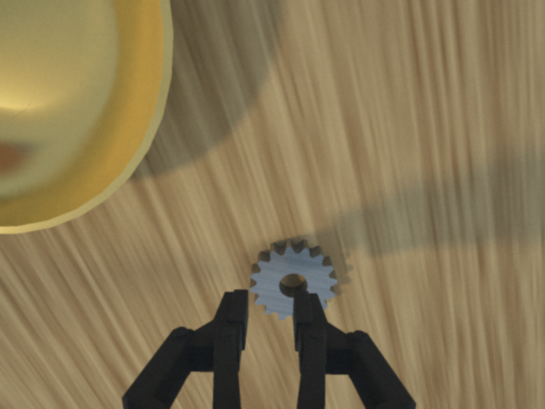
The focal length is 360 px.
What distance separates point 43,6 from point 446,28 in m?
0.158

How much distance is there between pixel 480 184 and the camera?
170mm

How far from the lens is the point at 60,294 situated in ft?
0.635

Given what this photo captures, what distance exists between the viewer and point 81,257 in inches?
7.28

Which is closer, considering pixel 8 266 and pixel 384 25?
pixel 384 25

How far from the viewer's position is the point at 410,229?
0.179 metres

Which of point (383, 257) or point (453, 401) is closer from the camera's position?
point (383, 257)

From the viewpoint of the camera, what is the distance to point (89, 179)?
14.4 centimetres

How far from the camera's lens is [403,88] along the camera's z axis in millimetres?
154

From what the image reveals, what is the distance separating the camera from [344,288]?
0.628ft

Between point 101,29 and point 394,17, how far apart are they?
0.116m

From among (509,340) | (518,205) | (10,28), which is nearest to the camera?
(10,28)

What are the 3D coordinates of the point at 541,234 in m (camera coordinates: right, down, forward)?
(0.133, 0.015, 0.179)

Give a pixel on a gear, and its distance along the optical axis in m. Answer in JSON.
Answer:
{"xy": [289, 263], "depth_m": 0.175}

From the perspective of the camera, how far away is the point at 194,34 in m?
0.146

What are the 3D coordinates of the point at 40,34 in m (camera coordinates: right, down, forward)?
(-0.091, -0.067, 0.143)

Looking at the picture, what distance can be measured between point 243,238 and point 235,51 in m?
0.086

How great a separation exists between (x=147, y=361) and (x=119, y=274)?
0.060 meters
